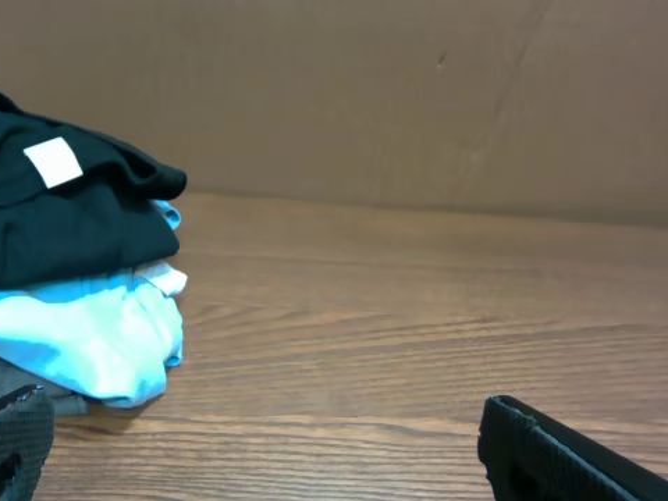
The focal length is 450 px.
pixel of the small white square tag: (52, 164)
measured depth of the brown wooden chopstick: Brown wooden chopstick not found.
